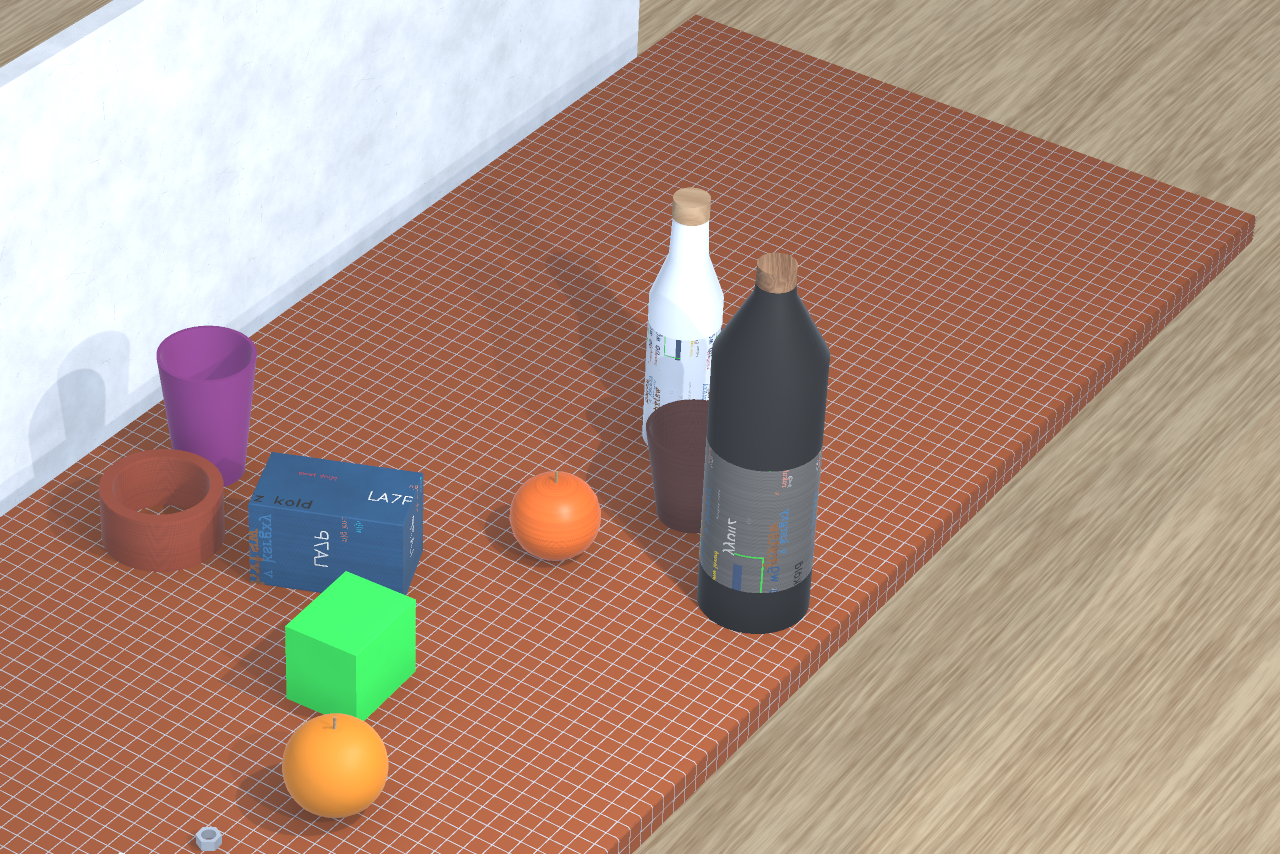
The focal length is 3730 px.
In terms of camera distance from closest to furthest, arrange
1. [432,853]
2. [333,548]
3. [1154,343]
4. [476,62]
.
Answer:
[432,853] → [333,548] → [476,62] → [1154,343]

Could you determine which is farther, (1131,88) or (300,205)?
(1131,88)

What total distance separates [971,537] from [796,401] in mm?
1299

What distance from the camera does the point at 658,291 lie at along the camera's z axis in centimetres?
297.2

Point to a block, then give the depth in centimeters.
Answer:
(350, 647), 271.8 centimeters

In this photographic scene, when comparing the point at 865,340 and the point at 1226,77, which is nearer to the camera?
the point at 865,340

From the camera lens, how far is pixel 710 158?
3425 mm

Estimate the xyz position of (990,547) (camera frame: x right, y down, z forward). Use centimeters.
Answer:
(37.6, 12.9, 399.4)

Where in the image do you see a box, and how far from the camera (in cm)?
(334, 523), 283.9 cm

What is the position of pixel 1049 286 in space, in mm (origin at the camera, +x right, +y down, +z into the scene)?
(360, -123, 3273)

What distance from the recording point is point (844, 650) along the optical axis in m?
3.842

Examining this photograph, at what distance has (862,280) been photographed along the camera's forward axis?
3269 mm

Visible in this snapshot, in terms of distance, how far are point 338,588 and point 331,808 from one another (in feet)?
0.661

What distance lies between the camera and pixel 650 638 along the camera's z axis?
2852mm

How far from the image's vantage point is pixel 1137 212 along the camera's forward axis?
3378 millimetres

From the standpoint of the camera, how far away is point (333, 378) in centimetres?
311.6

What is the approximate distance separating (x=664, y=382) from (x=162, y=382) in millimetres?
402

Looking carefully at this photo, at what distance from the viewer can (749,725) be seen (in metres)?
2.796

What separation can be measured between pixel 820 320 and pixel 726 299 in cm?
8.5
